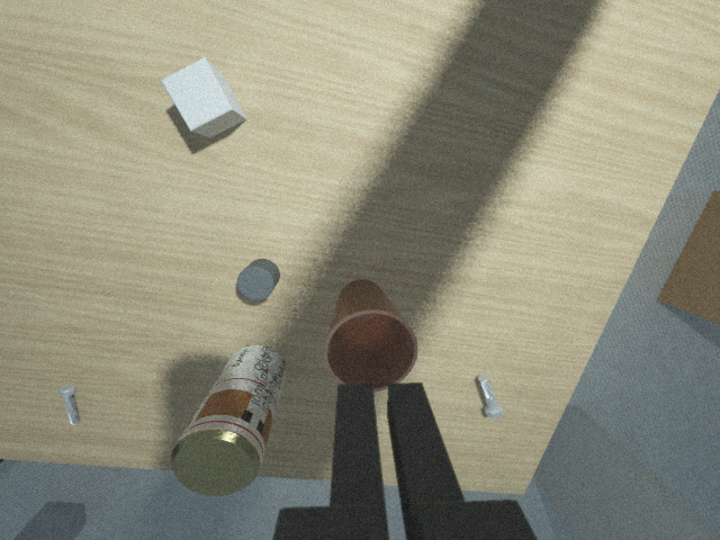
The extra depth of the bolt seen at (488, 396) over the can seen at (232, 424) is 5.2 inches.
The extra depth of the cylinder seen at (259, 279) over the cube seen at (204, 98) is 2.0 inches.
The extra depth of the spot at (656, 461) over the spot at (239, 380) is 54.9 inches.
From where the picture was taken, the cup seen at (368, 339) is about 11.3 inches away.
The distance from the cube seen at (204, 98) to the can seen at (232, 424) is 9.8 inches.
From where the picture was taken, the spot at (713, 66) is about 10.5 inches away.
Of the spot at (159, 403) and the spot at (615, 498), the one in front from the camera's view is the spot at (159, 403).
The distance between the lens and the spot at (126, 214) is 10.6 inches.
